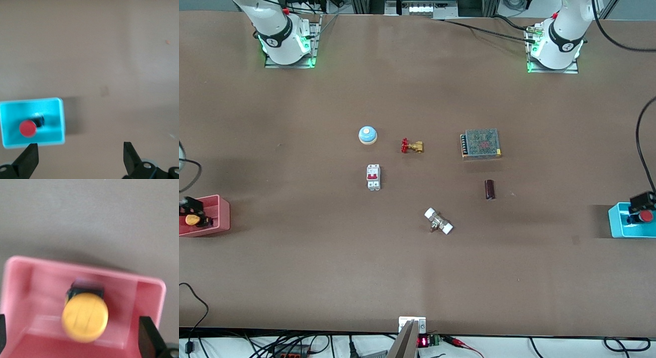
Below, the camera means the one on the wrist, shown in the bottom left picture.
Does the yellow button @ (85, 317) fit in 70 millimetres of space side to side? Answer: yes
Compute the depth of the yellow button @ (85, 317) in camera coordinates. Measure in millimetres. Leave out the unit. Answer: 191
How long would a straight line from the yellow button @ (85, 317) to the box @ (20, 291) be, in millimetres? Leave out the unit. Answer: 83
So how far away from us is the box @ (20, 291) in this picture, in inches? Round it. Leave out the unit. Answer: 9
